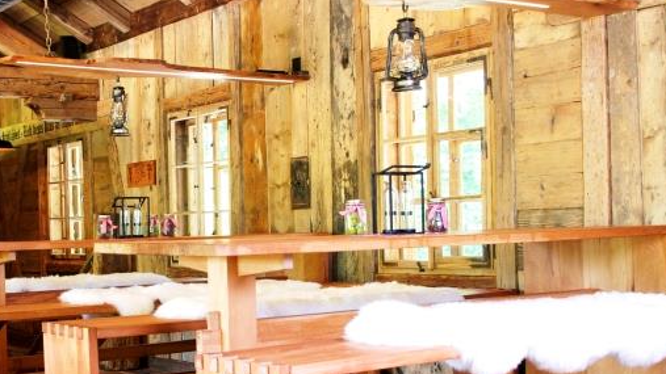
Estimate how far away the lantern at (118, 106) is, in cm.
540.9
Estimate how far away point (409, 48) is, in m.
3.524
